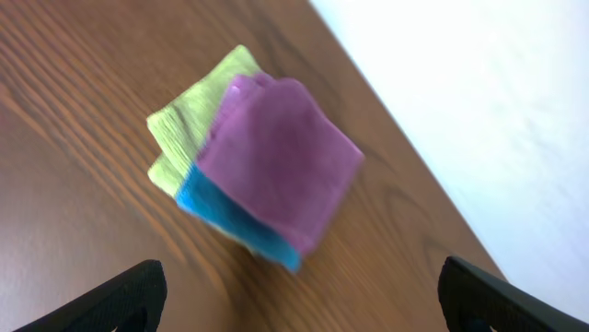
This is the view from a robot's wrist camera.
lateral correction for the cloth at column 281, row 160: left
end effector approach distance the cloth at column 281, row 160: 16.9 centimetres
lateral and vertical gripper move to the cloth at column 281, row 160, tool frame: left by 1.4 centimetres / down by 4.0 centimetres
